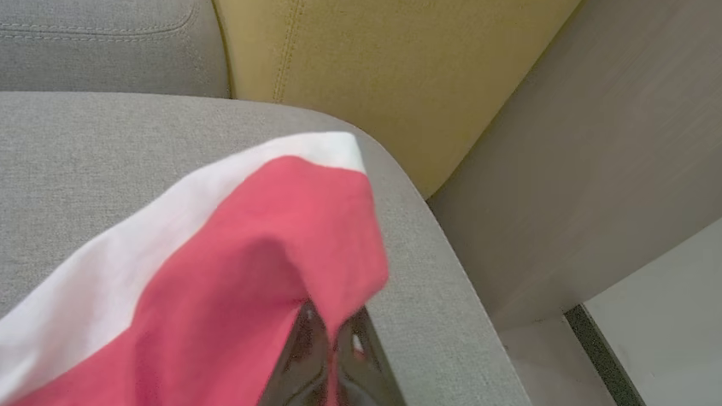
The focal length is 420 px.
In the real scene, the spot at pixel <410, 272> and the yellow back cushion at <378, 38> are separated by 0.217 meters, point to point.
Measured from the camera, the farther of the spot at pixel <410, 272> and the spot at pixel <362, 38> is the spot at pixel <362, 38>.
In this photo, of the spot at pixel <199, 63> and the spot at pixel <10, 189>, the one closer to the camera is the spot at pixel <10, 189>.
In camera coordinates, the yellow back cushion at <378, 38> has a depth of 0.382 meters.
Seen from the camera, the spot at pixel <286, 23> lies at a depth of 0.390 meters.
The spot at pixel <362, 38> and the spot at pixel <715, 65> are 0.285 meters apart.
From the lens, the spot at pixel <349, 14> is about 0.366 meters away.
